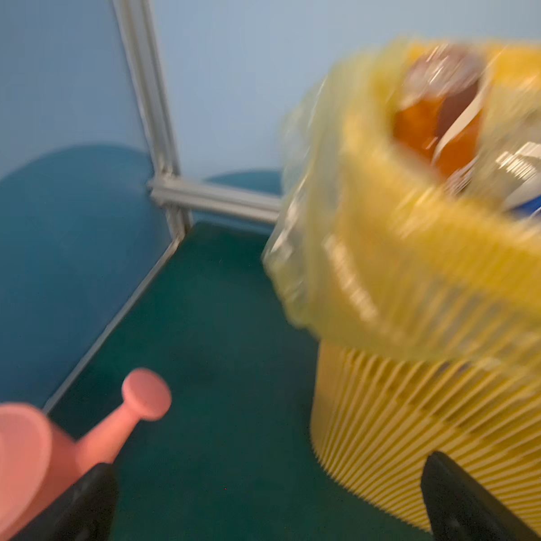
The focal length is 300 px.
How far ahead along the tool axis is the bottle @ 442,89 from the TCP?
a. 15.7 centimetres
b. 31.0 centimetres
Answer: a
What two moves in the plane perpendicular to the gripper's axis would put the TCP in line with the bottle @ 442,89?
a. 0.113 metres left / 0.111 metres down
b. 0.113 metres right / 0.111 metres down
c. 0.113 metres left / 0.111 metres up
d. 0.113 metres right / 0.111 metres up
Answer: d
